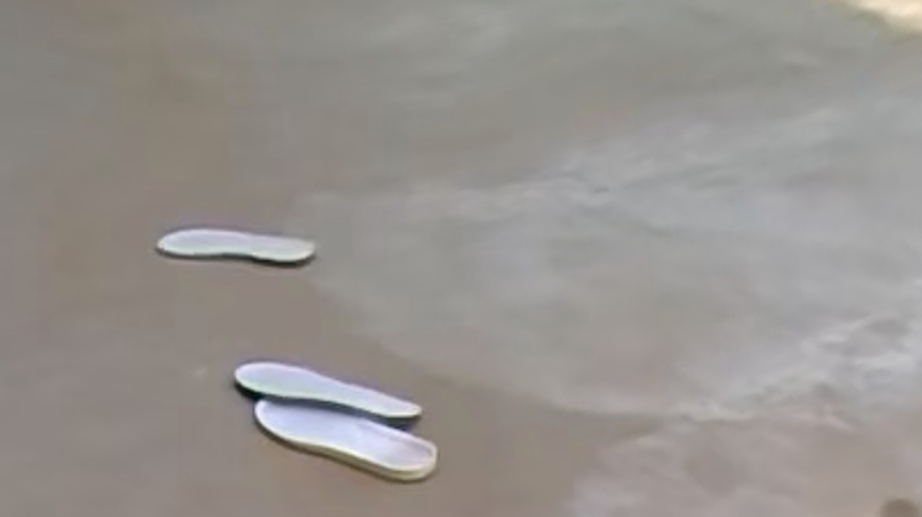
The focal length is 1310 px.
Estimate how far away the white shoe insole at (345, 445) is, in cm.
134.1
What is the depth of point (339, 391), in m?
1.401
